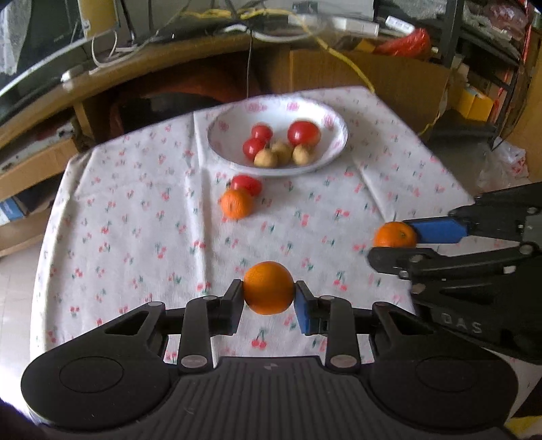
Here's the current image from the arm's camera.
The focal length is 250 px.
[INFO] closest between point (317, 304) and the white floral bowl @ (333, 118): point (317, 304)
[INFO] viewer distance to the cherry-print cloth @ (135, 236) (centimeters): 25.4
[INFO] the cardboard box @ (372, 74) compared to the loose orange @ (236, 203), nearer: loose orange
[INFO] nearer to lens (point (325, 35) / the loose tomato @ (247, 184)): loose tomato @ (247, 184)
[INFO] the curved wooden desk @ (169, 60) distance to camera (centimeters): 34.2
[INFO] dist the loose tomato @ (247, 184) to the white floral bowl @ (333, 118) (centimeters): 16.6
[INFO] sensor-to-point (151, 59) distance (centimeters): 32.5
[INFO] camera-to-point (68, 226) distance (centimeters): 26.1
